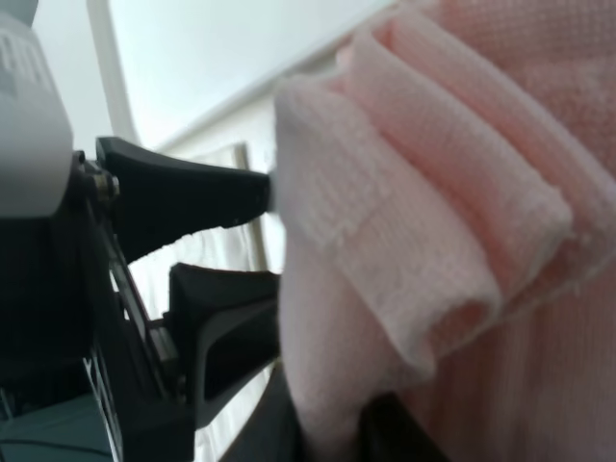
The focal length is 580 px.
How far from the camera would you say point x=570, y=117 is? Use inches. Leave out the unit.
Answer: 4.0
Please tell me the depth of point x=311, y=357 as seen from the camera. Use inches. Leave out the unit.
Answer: 3.7
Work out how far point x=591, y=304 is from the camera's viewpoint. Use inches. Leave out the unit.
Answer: 4.6
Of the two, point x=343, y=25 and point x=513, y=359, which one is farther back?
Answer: point x=343, y=25
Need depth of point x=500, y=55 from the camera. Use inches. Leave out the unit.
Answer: 4.0
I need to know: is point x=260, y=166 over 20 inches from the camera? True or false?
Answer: False.
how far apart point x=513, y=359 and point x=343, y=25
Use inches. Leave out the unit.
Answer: 5.3
